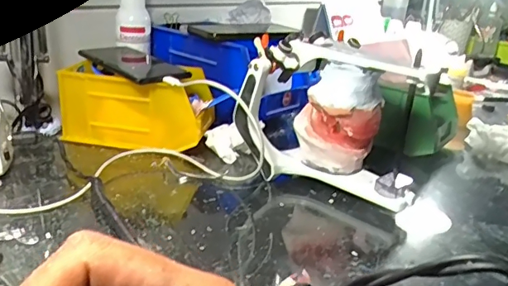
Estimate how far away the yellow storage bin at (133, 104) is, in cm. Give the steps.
Endpoints: (58, 98), (214, 119)
Real size ≈ 19.5 cm
Apparent size = √((214 − 58)² + (119 − 98)²) = 157 px
Focal length ≈ 490 px
Depth = focal length × real size ÷ apparent size = 490 × 19.5 ÷ 157 = 60.9 cm
